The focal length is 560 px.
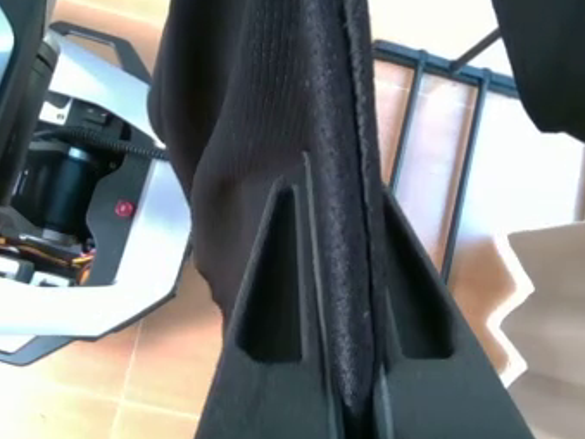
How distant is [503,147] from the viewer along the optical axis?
1300mm

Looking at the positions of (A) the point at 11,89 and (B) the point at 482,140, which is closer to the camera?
(A) the point at 11,89

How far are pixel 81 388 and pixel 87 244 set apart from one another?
0.34 m

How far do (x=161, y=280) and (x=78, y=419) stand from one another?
40.8 centimetres

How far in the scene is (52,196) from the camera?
1015mm

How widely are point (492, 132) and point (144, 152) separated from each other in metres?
0.80

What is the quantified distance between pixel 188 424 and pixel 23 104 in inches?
36.88

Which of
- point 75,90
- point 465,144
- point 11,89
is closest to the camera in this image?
point 11,89

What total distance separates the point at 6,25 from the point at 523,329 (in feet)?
3.93

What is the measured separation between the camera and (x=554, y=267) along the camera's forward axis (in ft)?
3.91

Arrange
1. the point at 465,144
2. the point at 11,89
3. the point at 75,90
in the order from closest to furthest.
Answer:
the point at 11,89 → the point at 75,90 → the point at 465,144

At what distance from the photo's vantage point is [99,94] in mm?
954

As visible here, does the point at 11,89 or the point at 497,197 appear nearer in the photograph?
the point at 11,89

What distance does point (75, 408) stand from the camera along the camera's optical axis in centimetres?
117.5

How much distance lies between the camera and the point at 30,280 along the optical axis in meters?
1.01

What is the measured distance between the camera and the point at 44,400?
3.838ft

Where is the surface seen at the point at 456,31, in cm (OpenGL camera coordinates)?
(40.0, 45.9, -135.5)

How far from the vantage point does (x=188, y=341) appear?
1206 mm

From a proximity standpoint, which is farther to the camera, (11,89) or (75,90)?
(75,90)

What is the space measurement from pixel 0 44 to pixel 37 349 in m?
0.80

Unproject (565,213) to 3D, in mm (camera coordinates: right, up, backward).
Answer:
(633, 16, -1299)

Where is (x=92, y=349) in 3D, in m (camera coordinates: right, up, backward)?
(-0.425, -0.275, -1.187)

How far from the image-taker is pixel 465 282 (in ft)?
4.16
